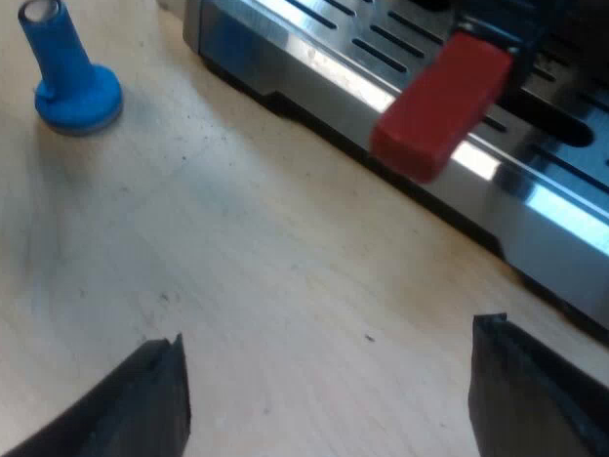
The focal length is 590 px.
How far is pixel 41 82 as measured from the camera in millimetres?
359

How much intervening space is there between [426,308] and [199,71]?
0.22 metres

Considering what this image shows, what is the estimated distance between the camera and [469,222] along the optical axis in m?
0.33

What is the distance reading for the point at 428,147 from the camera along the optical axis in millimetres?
162

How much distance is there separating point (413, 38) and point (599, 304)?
0.550 ft

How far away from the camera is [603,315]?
0.890 ft

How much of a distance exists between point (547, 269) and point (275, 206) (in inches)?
5.69

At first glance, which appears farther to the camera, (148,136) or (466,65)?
(148,136)

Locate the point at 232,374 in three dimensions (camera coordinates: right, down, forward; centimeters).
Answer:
(-3.3, 6.8, 27.8)

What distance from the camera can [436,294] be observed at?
30.2 cm

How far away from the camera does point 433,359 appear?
0.924 feet

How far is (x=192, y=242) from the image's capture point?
1.053ft

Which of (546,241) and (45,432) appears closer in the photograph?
(45,432)

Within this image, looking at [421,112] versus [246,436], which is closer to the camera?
[421,112]

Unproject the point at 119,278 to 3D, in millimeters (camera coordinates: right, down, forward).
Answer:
(-95, 26, 309)

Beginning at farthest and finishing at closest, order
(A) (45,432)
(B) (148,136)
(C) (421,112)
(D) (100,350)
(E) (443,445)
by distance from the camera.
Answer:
(B) (148,136), (D) (100,350), (E) (443,445), (C) (421,112), (A) (45,432)

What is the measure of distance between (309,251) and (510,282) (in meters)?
0.10

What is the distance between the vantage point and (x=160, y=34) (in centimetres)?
41.7

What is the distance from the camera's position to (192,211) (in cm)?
33.3

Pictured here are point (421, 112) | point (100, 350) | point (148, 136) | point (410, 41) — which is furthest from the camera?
point (148, 136)

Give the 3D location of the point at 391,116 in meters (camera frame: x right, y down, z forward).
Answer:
(0.024, -0.031, 0.167)

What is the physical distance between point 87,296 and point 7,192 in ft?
0.29

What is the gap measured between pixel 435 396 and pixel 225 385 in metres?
0.10
